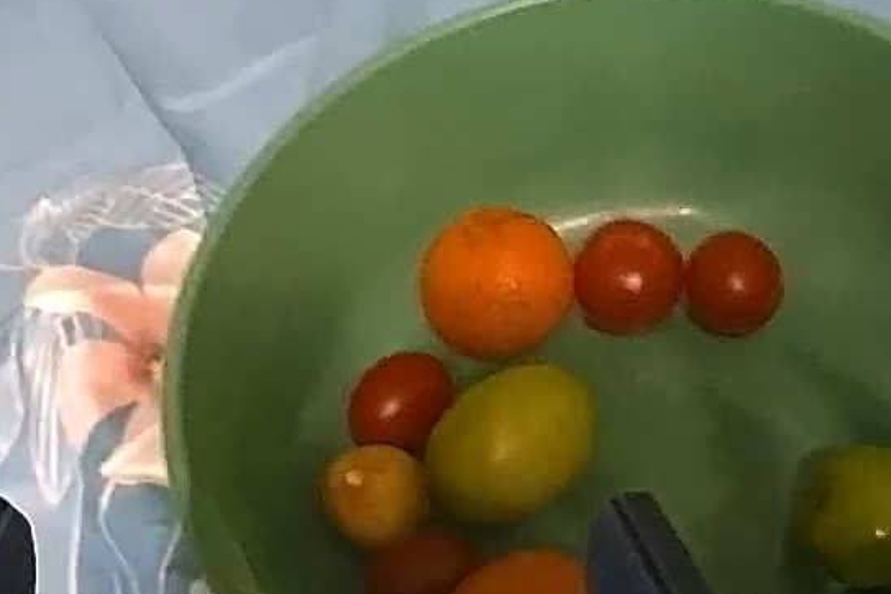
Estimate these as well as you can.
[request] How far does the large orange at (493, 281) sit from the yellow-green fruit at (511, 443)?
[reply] 4.8 centimetres
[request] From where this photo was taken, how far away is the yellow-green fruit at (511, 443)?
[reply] 23.4 centimetres
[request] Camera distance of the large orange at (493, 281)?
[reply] 26.5 centimetres
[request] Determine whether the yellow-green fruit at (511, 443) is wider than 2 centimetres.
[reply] yep
